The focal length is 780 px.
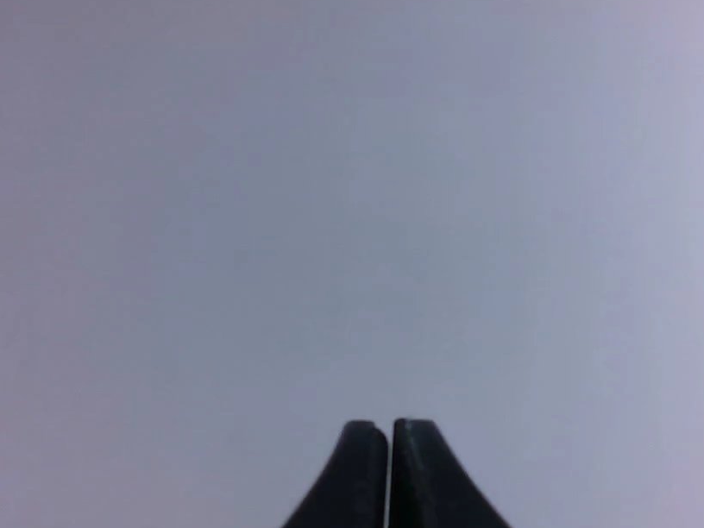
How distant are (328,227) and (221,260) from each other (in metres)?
0.048

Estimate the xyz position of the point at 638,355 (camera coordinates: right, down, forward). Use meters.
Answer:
(0.126, 0.040, 0.339)

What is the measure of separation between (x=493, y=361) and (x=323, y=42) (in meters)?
0.157

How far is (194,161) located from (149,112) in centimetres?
2.8

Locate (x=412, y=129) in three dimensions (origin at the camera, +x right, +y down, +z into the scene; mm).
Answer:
(27, -58, 339)

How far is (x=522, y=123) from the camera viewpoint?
339mm

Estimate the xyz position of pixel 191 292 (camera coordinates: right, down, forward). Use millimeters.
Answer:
(-69, 12, 339)

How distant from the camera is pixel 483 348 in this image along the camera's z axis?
33.8 centimetres

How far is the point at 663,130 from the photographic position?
0.340m

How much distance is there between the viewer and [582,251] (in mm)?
339

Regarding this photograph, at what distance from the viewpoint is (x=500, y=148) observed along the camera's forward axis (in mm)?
339

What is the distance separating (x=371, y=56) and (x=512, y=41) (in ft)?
0.202

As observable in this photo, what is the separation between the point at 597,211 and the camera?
0.339 metres

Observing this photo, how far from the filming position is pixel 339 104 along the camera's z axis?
0.340 metres

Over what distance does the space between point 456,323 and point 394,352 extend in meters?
0.030

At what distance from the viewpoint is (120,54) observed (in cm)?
34.1

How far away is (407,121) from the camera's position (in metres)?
0.340

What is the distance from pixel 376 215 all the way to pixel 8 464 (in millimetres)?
191
